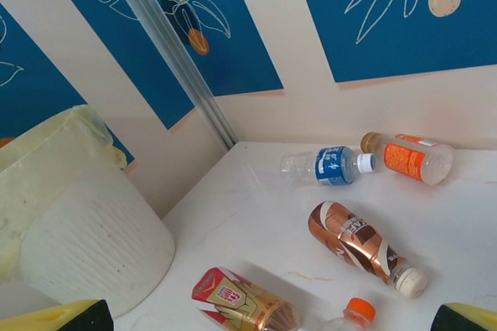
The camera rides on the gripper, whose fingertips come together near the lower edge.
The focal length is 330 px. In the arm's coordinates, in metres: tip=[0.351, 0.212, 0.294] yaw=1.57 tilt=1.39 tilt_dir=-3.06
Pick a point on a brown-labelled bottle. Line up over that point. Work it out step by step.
Brown-labelled bottle: pixel (344, 232)
Spot straight below the gripper: below the image
Error right in the image ≈ -0.001 m
Error up in the image ≈ 0.247 m
Image right, in the arm's axes = (cos(yaw), sin(yaw)) = (cos(1.57), sin(1.57)) = (0.001, 1.000)
Image up, in the arm's axes = (-sin(yaw), cos(yaw)) = (-1.000, 0.001)
Move = error right × image right + error up × image up = -0.001 × (0.001, 1.000) + 0.247 × (-1.000, 0.001) = (-0.247, -0.001) m
New position = tip + move = (0.351, 0.212) + (-0.247, -0.001) = (0.104, 0.211) m
Length of the move = √((-0.247)² + (-0.001)²) = 0.247 m
Lined up already (within 0.02 m)? 0.247 ≥ 0.02, so no
